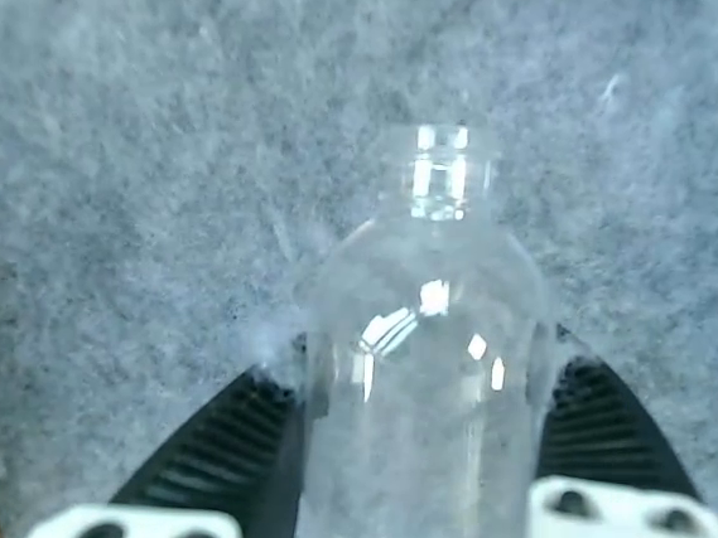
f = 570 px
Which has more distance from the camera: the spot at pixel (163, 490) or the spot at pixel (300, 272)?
The spot at pixel (300, 272).
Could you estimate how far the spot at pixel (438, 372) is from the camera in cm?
11.4 cm.
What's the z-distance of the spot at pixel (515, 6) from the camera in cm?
11.4 cm.
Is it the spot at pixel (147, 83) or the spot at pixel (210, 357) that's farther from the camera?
The spot at pixel (210, 357).
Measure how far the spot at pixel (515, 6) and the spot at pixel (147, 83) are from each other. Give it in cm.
7.9 cm.
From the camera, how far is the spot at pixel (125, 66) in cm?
12.3 cm.
